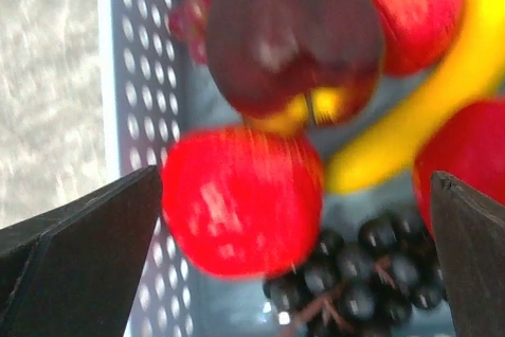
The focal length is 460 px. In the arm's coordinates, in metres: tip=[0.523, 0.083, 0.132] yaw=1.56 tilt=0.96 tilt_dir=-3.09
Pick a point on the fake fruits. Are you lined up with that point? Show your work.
Fake fruits: pixel (241, 201)
Going straight down, the gripper lands at: (307, 175)
Offset right in the picture: about -0.026 m
Offset up in the picture: about -0.010 m
Picture right, in the arm's axes = (cos(yaw), sin(yaw)) = (cos(1.56), sin(1.56)) = (0.011, 1.000)
Picture up, in the arm's axes = (-sin(yaw), cos(yaw)) = (-1.000, 0.011)
Move = offset right * picture right + offset up * picture up = -0.026 * (0.011, 1.000) + (-0.010) * (-1.000, 0.011) = (0.010, -0.026) m
New position = tip + move = (0.523, 0.083) + (0.010, -0.026) = (0.533, 0.057) m
Distance to move = sqrt(0.010^2 + (-0.026)^2) = 0.028 m
Lined up (within 0.02 m)? 0.028 >= 0.02, so no
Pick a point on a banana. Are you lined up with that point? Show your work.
Banana: pixel (456, 72)
Going straight down, the gripper lands at: (307, 175)
Offset right in the picture: about 0.072 m
Offset up in the picture: about 0.052 m
Picture right, in the arm's axes = (cos(yaw), sin(yaw)) = (cos(1.56), sin(1.56)) = (0.011, 1.000)
Picture up, in the arm's axes = (-sin(yaw), cos(yaw)) = (-1.000, 0.011)
Move = offset right * picture right + offset up * picture up = 0.072 * (0.011, 1.000) + 0.052 * (-1.000, 0.011) = (-0.051, 0.073) m
New position = tip + move = (0.523, 0.083) + (-0.051, 0.073) = (0.472, 0.156) m
Distance to move = sqrt((-0.051)^2 + 0.073^2) = 0.089 m
Lined up (within 0.02 m)? 0.089 >= 0.02, so no
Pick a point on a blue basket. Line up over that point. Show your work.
Blue basket: pixel (122, 29)
Going straight down, the gripper lands at: (307, 175)
Offset right in the picture: about -0.081 m
Offset up in the picture: about 0.064 m
Picture right, in the arm's axes = (cos(yaw), sin(yaw)) = (cos(1.56), sin(1.56)) = (0.011, 1.000)
Picture up, in the arm's axes = (-sin(yaw), cos(yaw)) = (-1.000, 0.011)
Move = offset right * picture right + offset up * picture up = -0.081 * (0.011, 1.000) + 0.064 * (-1.000, 0.011) = (-0.065, -0.080) m
New position = tip + move = (0.523, 0.083) + (-0.065, -0.080) = (0.458, 0.003) m
Distance to move = sqrt((-0.065)^2 + (-0.080)^2) = 0.103 m
Already lined up (within 0.02 m)? 0.103 >= 0.02, so no
